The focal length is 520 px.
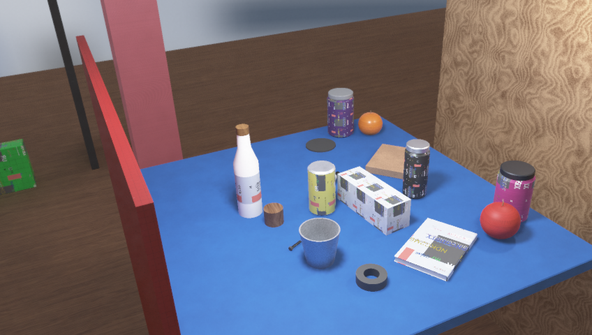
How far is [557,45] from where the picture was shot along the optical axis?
139.1 cm

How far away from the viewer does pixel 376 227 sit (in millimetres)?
1203

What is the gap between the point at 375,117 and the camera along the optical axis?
63.62 inches

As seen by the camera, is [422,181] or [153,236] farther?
[422,181]

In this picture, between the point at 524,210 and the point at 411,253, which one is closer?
the point at 411,253

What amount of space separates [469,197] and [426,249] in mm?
274

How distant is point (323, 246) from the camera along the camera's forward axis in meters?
1.046

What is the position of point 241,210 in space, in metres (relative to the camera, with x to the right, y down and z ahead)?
(-0.132, 0.105, 1.263)

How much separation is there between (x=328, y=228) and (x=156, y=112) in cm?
157.2

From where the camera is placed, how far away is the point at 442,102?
1.890 metres

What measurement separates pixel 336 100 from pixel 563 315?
0.962 m

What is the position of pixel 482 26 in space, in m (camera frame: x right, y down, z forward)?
(0.584, -0.443, 1.623)

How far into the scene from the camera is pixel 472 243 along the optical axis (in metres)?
1.133

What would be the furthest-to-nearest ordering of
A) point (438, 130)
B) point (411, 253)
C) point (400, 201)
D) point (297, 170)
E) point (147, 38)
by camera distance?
1. point (147, 38)
2. point (438, 130)
3. point (297, 170)
4. point (400, 201)
5. point (411, 253)

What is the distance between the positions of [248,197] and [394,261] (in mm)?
376

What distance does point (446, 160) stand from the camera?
1481 mm

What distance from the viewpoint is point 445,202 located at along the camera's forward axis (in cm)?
128.8
